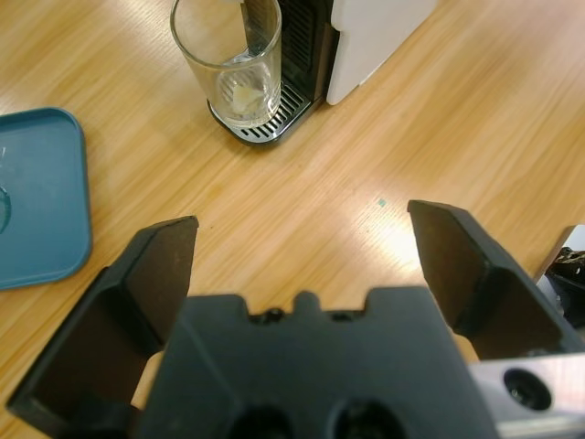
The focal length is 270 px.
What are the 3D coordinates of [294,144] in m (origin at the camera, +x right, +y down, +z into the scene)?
(-0.004, -0.096, 0.281)

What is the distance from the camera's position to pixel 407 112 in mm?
293

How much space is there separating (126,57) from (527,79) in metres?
0.448

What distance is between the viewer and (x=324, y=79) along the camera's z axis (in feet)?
0.781

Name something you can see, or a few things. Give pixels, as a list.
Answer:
- glass [228,65]

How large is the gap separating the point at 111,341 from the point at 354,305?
224 mm

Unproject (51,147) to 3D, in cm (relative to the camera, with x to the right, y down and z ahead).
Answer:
(-24.3, -8.8, 26.2)

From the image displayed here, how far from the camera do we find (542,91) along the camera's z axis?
30.6cm

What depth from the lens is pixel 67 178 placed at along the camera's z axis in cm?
26.0

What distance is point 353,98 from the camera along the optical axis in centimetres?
29.1

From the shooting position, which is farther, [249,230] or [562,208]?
[562,208]

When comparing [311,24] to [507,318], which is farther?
[311,24]

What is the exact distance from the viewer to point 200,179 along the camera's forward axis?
10.66 inches

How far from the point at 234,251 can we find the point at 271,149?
110 mm

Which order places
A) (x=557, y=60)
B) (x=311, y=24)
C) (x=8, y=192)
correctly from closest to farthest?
(x=311, y=24), (x=8, y=192), (x=557, y=60)

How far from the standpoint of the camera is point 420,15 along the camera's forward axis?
10.99 inches

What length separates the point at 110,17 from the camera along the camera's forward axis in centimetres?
28.6

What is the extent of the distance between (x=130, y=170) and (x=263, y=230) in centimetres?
14.4
